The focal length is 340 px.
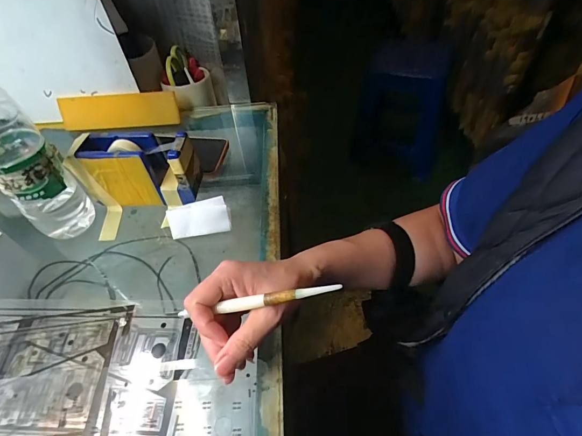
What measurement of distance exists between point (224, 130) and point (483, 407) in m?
0.536

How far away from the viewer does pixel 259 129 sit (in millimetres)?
619

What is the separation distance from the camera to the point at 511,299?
0.228 meters

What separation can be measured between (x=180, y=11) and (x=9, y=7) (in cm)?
22.9

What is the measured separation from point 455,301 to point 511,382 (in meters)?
0.072

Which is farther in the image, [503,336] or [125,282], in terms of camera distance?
[125,282]

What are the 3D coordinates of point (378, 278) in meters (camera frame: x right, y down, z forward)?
(0.090, 0.062, 0.352)

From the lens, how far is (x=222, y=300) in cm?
27.8

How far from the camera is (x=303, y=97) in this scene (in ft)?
4.682

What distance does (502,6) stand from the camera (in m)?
1.119

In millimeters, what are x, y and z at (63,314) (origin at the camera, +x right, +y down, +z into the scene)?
(-229, 97, 340)

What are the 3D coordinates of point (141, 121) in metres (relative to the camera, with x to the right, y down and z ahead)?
(-0.245, -0.158, 0.558)

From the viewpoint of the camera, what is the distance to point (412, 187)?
5.451ft

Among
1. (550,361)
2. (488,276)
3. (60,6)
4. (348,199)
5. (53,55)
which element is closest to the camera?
(550,361)

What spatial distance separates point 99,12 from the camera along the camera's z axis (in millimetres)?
449

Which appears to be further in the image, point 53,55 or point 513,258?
point 53,55

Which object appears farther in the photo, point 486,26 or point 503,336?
point 486,26

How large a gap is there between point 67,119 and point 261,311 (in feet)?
1.670

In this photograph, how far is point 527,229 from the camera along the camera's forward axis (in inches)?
9.04

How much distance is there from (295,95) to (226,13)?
3.050 feet

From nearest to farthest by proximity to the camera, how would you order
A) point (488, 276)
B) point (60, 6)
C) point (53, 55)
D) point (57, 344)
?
point (488, 276) → point (57, 344) → point (60, 6) → point (53, 55)

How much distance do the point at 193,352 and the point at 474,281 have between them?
243 millimetres

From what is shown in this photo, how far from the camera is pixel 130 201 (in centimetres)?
42.4
